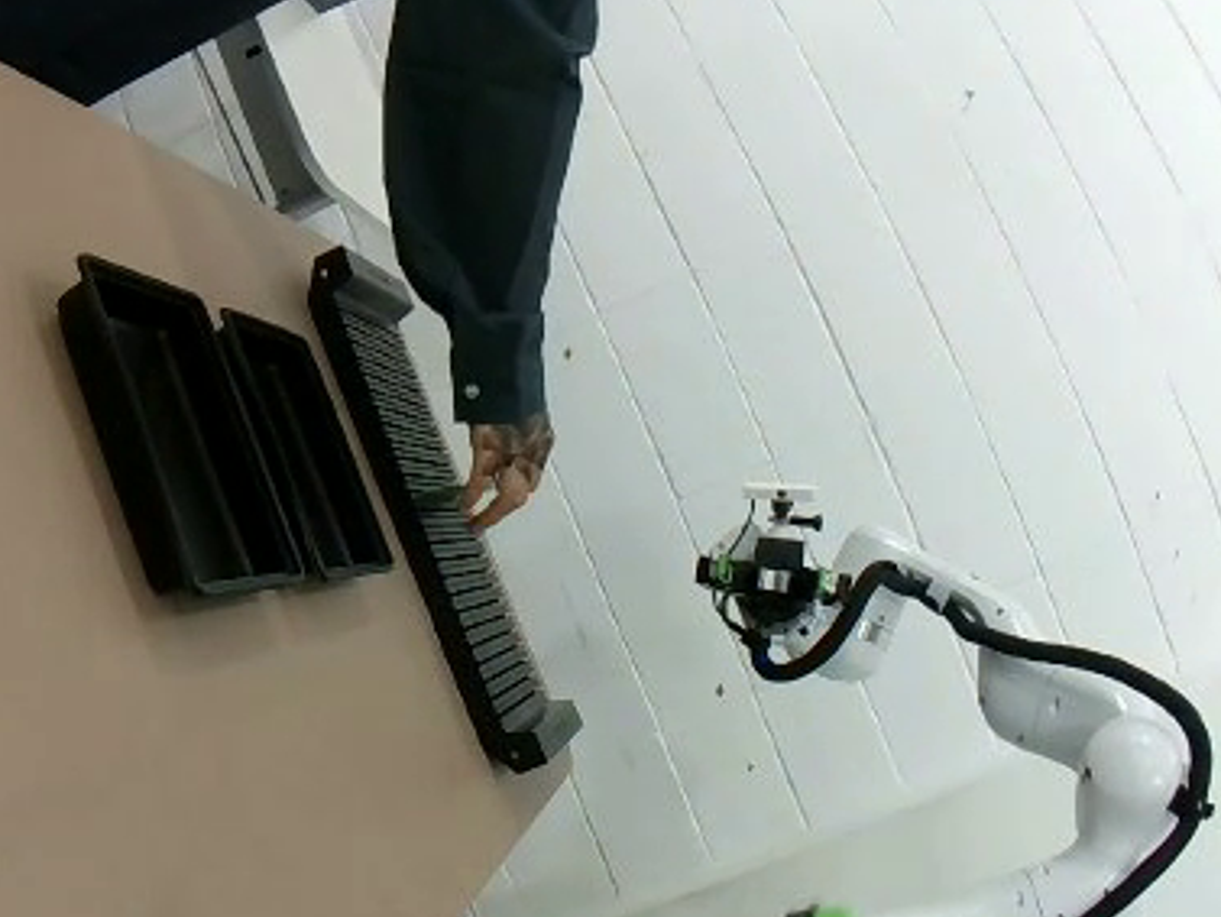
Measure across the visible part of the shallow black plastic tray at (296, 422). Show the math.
True size ≈ 18.9 cm
Opposite edges: (255, 318), (355, 574)
Size in pixels = √((355 − 255)² + (574 − 318)²) = 275 px
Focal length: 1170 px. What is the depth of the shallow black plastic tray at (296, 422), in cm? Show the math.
Depth = focal length × true size ÷ size in pixels = 1170 × 18.9 ÷ 275 = 80.4 cm
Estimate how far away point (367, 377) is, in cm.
98.2
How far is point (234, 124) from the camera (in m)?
2.29
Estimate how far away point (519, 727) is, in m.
1.00
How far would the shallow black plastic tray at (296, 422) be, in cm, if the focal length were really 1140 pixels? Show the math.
Depth = focal length × true size ÷ size in pixels = 1140 × 18.9 ÷ 275 = 78.3 cm
